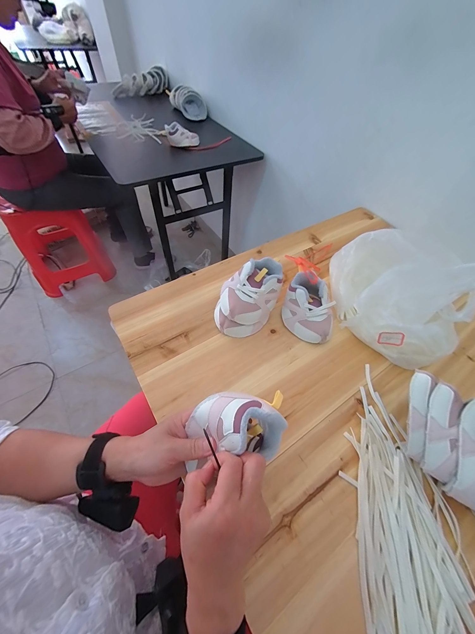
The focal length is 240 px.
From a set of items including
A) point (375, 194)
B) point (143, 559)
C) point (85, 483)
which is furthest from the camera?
point (375, 194)

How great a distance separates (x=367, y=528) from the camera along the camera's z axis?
30.5 cm

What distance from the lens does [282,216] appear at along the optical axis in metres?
1.62

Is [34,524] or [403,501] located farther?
[403,501]

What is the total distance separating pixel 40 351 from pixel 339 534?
1.45 metres

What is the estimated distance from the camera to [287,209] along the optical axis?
1598 millimetres

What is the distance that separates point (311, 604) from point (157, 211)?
1.19 metres

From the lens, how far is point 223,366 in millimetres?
422

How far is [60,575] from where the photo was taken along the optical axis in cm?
21.4

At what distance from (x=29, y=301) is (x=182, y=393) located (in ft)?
5.11

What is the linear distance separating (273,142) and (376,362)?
1.38 m

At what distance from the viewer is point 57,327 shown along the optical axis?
1311 millimetres

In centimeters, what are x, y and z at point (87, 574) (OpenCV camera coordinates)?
(-14.3, 24.5, 23.1)

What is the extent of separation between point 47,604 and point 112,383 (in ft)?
3.46

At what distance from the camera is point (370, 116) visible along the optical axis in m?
1.33

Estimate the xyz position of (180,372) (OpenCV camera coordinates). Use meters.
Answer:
(-0.096, 0.094, 0.409)

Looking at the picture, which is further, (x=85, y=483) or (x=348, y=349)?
(x=348, y=349)

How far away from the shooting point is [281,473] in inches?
13.22

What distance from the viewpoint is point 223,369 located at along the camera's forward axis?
0.42 metres

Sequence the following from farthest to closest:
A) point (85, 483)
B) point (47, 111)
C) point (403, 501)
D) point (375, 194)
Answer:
point (375, 194) > point (47, 111) > point (403, 501) > point (85, 483)

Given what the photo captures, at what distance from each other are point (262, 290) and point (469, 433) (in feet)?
1.10

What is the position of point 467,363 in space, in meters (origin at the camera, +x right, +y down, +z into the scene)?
(0.438, 0.089, 0.462)

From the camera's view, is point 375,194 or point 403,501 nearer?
point 403,501
